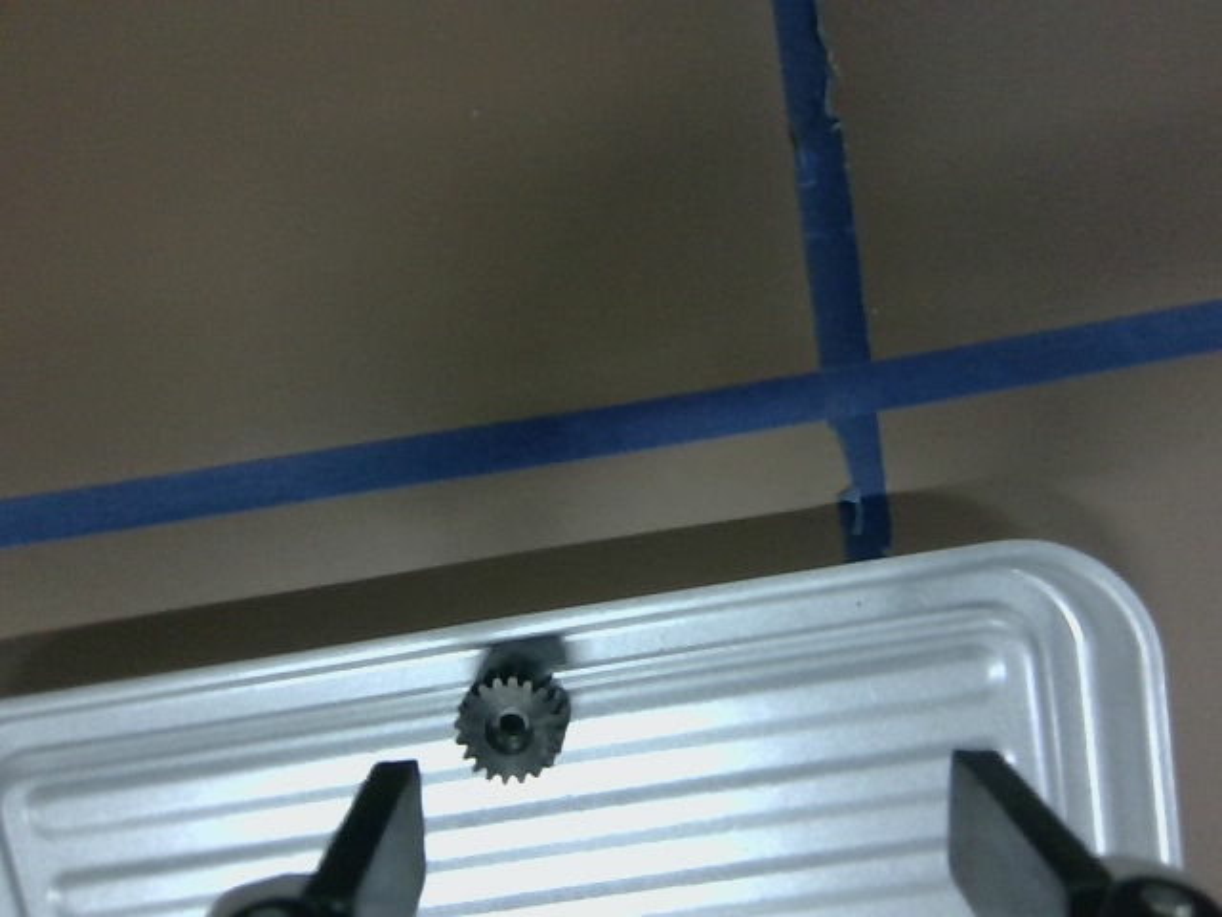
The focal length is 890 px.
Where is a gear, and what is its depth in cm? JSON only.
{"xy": [510, 725], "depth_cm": 17.5}
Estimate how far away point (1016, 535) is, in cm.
18.0
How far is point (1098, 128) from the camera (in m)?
0.169
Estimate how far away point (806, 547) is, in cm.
18.1
